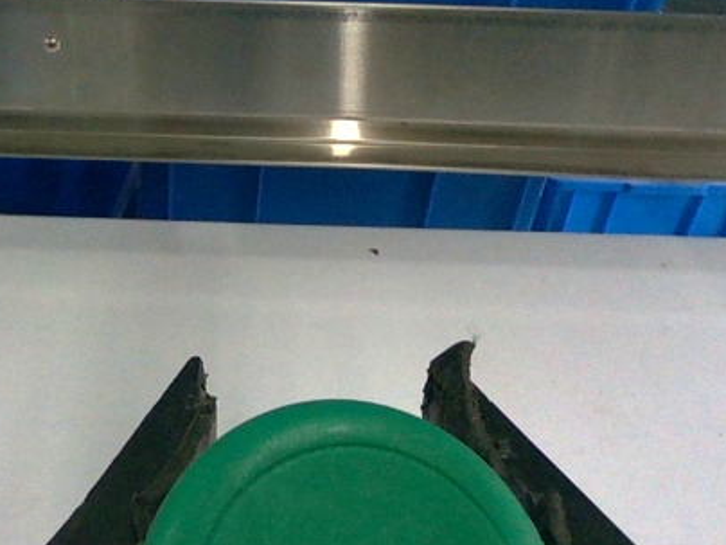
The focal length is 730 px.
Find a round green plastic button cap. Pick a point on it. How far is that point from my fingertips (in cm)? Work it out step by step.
Where the fingertips would meet: pixel (320, 383), depth ~ 10.1 cm
Round green plastic button cap: pixel (336, 517), depth ~ 6.7 cm
Ahead = object depth - fingertip depth = 6.7 - 10.1 = -3.4 cm
Right of the fingertips ~ -0.1 cm
Down from the fingertips ~ 0.5 cm
Straight-line distance = sqrt(ahead**2 + right**2 + down**2) = sqrt((-3.4)**2 + (-0.1)**2 + 0.5**2) = 3.4 cm
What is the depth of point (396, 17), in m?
0.367
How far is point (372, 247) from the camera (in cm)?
49.9
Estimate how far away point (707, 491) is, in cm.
36.5
